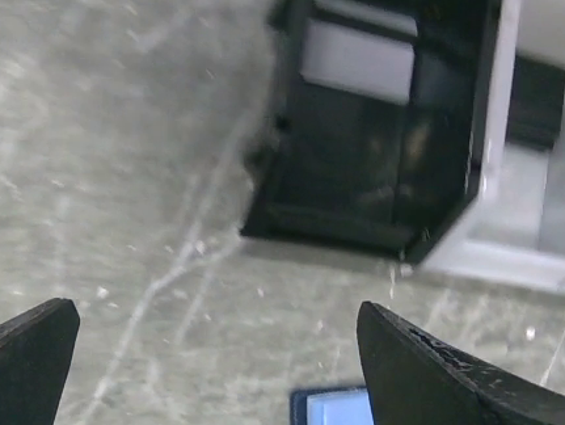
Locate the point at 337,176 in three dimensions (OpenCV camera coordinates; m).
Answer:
(0.036, -0.024, 0.352)

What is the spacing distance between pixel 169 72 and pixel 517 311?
299mm

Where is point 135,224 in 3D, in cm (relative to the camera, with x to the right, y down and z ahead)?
(-9.2, 0.8, 31.4)

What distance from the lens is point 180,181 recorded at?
1.066 ft

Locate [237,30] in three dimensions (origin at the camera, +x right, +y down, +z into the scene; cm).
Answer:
(-3.0, -11.9, 34.5)

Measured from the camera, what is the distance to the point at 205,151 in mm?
331

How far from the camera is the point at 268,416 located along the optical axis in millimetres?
328

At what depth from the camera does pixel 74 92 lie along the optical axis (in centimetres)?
31.1

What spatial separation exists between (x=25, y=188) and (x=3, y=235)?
0.031 metres

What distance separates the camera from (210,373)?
319 mm

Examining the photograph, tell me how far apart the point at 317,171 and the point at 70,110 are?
162 mm

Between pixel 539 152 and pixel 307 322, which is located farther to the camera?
pixel 539 152

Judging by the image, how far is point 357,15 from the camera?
0.359 m

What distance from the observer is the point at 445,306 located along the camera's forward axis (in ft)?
1.219

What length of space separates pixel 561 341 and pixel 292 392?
213mm

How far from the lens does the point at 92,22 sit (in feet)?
1.044

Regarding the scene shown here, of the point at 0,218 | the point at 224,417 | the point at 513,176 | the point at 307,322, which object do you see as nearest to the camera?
the point at 0,218

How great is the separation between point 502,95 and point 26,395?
28.5 cm

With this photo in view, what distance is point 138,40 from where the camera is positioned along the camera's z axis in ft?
1.068

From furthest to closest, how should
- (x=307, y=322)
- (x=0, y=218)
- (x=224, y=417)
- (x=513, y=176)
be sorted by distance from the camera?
1. (x=513, y=176)
2. (x=307, y=322)
3. (x=224, y=417)
4. (x=0, y=218)

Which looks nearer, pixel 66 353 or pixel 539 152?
pixel 66 353

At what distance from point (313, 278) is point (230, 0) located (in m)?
0.192

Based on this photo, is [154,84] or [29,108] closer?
[29,108]
